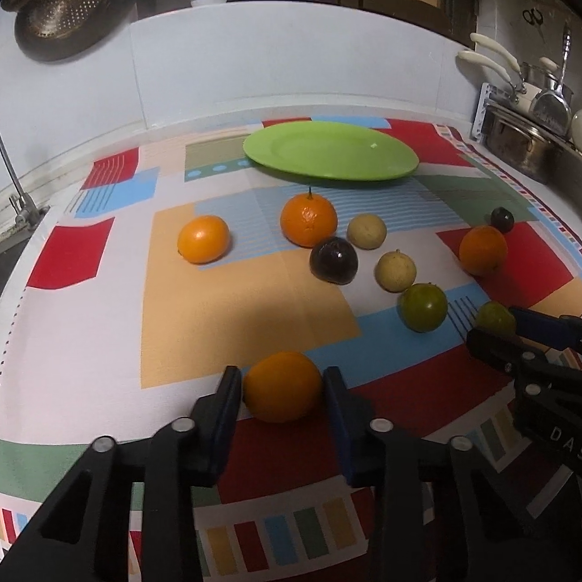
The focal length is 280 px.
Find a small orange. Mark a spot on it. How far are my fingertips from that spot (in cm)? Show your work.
Where the fingertips would meet: at (281, 375), depth ≈ 13.1 cm
Small orange: at (308, 219), depth ≈ 17.5 cm
Ahead = object depth − fingertip depth = 17.5 − 13.1 = 4.4 cm
Right of the fingertips ≈ 1.8 cm
Down from the fingertips ≈ -9.1 cm
Straight-line distance = √(ahead² + right² + down²) = √(4.4² + 1.8² + (-9.1)²) = 10.3 cm
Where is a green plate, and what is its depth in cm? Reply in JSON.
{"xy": [333, 150], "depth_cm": 31.3}
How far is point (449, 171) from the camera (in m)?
0.304
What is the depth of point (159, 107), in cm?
32.5
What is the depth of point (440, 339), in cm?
14.4
